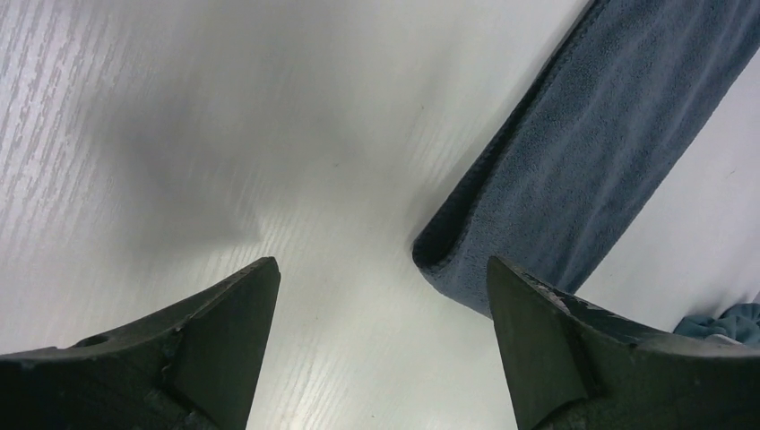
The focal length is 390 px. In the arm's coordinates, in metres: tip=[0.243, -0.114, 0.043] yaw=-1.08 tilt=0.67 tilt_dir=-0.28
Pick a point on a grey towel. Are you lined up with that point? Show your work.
Grey towel: at (573, 152)
Spot straight below the gripper: (342, 228)
Offset right in the picture ≈ 0.149 m
Offset up in the picture ≈ 0.018 m
Picture right, in the arm's axes = (cos(yaw), sin(yaw)) = (cos(-1.08), sin(-1.08)) = (0.471, -0.882)
Picture up, in the arm's axes = (-sin(yaw), cos(yaw)) = (0.882, 0.471)
Move = offset right · picture right + offset up · picture up = 0.149 · (0.471, -0.882) + 0.018 · (0.882, 0.471) = (0.086, -0.123) m
New position = tip + move = (0.243, -0.114) + (0.086, -0.123) = (0.329, -0.237) m
Length of the move = √(0.086² + (-0.123)²) = 0.150 m
Lined up (within 0.02 m)? 0.150 ≥ 0.02, so no
